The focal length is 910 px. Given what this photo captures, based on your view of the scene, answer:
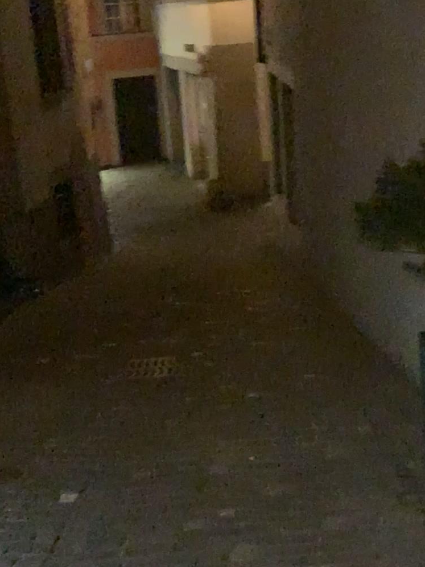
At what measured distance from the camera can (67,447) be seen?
4.72 metres

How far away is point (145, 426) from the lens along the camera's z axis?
16.4ft

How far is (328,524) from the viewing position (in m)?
3.61

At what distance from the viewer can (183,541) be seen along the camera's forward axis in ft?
11.7

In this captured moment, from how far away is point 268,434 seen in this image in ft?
15.6
